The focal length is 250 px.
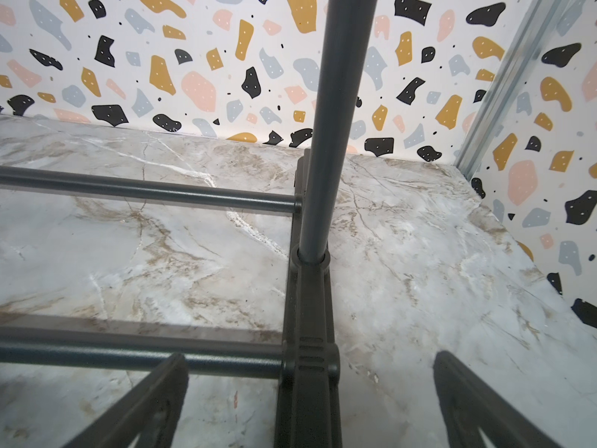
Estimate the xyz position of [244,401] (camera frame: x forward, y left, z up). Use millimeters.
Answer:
(167, 35, -108)

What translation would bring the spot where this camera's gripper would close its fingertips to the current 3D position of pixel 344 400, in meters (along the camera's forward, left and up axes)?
(0.074, -0.026, -0.061)

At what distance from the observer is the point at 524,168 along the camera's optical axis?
358 mm

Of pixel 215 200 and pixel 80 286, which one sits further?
pixel 215 200

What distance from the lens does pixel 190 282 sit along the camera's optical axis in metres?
0.229

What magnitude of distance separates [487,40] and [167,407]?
520 mm

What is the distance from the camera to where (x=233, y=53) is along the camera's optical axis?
0.402 m

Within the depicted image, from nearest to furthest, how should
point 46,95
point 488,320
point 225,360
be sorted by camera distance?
point 225,360, point 488,320, point 46,95

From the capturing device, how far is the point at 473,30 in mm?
348

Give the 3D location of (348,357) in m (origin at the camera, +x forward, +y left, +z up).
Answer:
(0.190, -0.039, -0.095)

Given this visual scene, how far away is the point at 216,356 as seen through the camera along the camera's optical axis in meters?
0.152

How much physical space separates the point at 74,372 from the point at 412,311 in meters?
0.255

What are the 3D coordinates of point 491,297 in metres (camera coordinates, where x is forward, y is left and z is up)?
(0.238, -0.191, -0.067)

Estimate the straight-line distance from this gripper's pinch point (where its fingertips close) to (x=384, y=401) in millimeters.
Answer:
112

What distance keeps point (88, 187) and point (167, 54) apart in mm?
249

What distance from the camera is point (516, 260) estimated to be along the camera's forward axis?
0.907ft

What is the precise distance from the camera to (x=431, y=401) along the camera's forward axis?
171 mm

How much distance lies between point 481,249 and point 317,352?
0.251 meters

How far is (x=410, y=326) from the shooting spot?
0.692ft

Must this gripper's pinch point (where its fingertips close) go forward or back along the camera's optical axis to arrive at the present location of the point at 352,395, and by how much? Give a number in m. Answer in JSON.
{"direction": "forward", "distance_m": 0.076}

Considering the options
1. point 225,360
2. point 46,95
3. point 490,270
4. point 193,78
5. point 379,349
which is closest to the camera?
point 225,360

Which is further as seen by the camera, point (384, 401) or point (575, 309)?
point (575, 309)

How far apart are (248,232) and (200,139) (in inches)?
9.33

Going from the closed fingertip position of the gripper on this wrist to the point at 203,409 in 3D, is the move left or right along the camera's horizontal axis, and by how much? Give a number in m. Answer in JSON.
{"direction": "left", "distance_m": 0.065}

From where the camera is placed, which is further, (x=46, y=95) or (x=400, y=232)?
(x=46, y=95)

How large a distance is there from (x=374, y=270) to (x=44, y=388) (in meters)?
0.257

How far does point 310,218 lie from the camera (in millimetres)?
159
